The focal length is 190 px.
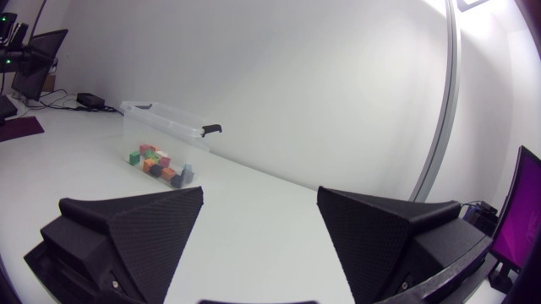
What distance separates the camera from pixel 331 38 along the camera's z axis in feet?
2.272

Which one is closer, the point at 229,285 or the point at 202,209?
the point at 229,285

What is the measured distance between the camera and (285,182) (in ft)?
2.548

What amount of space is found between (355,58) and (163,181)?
83.5cm

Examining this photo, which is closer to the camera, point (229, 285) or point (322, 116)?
point (229, 285)

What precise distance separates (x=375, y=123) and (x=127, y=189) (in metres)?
0.907

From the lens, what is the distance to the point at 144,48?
32.66 inches

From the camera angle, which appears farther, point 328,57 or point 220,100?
point 220,100

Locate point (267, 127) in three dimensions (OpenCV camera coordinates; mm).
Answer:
(19, -60, 802)

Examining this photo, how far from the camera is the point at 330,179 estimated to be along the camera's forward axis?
31.37 inches

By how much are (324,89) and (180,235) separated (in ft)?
2.522

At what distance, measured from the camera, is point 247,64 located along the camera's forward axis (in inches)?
30.25

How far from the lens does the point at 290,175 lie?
82.1cm

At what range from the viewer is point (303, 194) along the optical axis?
715 millimetres

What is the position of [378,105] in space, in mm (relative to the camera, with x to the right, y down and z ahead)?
(495, -160, 709)

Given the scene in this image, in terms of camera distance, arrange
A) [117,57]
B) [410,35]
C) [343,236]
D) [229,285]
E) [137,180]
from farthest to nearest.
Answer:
[117,57] → [410,35] → [137,180] → [229,285] → [343,236]

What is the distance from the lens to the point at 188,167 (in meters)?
0.464

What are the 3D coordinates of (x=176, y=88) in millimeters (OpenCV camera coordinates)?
(-418, -261, 836)

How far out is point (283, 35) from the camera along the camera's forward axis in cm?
72.2

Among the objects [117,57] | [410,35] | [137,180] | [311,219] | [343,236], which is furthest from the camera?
[117,57]

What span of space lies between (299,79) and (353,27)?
0.361 metres

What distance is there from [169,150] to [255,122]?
434 millimetres

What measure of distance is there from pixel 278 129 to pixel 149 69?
2.465 ft
